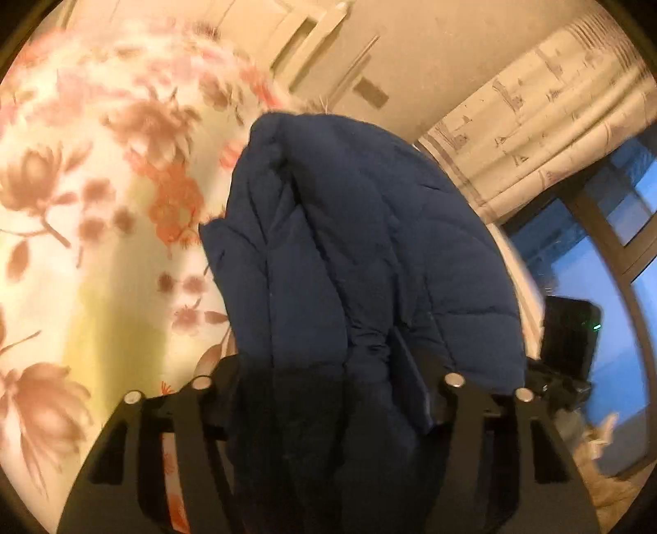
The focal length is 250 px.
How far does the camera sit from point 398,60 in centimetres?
83.6

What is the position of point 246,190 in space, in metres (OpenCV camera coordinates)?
(-0.052, -0.052, 0.153)

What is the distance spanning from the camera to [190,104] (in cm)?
16.5

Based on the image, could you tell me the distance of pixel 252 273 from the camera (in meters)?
0.13

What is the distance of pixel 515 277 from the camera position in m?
0.66

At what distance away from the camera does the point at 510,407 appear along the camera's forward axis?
5.7 centimetres

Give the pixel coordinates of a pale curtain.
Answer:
[546,111]

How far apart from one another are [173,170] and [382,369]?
17.6 cm

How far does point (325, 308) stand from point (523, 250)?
4.395 feet

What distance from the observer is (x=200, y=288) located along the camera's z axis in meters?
0.14

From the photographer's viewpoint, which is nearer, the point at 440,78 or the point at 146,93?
the point at 146,93

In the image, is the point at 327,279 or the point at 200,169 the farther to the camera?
the point at 200,169

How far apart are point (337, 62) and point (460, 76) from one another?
2.086 feet

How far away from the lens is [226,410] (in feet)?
0.21

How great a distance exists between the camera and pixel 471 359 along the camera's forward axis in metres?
0.10

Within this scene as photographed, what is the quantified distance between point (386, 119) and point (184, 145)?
48.92 inches

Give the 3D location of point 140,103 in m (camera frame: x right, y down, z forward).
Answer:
(-0.140, -0.125, 0.119)

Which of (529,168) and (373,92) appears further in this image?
(373,92)
